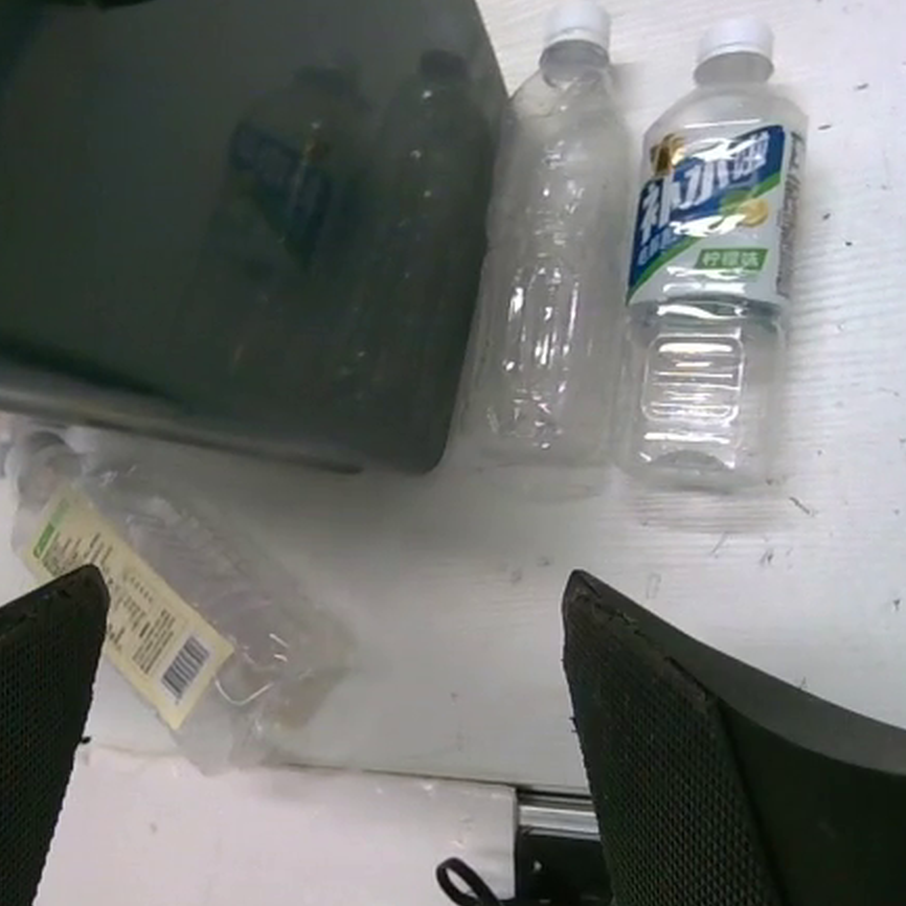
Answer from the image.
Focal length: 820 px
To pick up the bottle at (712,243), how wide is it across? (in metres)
~0.061 m

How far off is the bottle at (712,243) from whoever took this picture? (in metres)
~0.317 m

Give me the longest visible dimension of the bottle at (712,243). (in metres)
~0.196 m

